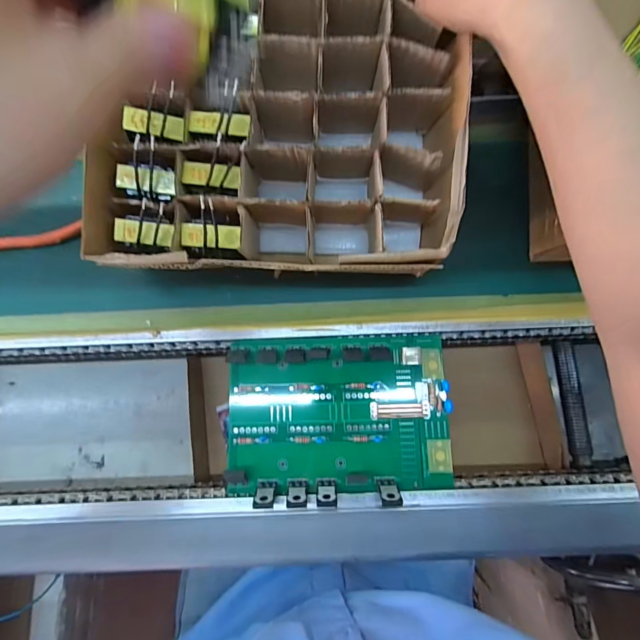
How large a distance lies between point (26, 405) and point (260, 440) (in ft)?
0.978

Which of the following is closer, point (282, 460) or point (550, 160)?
point (550, 160)

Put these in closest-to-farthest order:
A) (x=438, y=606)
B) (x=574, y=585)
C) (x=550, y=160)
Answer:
(x=550, y=160) → (x=438, y=606) → (x=574, y=585)

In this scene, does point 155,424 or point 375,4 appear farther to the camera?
point 155,424

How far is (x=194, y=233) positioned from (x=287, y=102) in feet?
0.376

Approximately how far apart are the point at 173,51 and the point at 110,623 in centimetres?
92.8

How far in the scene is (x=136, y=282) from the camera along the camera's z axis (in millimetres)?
322

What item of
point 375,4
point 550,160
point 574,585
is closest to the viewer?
point 550,160

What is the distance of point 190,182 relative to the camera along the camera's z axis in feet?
0.903

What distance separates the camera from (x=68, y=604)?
0.521 meters

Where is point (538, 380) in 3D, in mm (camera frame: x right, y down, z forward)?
(228, 63, 398)

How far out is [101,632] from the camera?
0.687 metres

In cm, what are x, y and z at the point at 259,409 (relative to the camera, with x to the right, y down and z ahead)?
(-5.0, 7.4, 31.4)

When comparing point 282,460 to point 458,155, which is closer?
point 458,155

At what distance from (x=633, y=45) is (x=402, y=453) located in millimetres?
393

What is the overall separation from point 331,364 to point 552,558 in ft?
0.914

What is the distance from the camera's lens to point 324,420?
0.312 metres

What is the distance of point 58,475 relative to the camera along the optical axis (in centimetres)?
40.6

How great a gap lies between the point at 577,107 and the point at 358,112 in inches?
5.54

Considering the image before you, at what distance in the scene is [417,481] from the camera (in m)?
0.303

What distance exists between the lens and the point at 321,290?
12.87 inches

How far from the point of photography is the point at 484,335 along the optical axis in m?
0.328

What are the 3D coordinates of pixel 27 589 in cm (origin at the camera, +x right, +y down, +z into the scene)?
(-38.2, 35.2, 49.6)
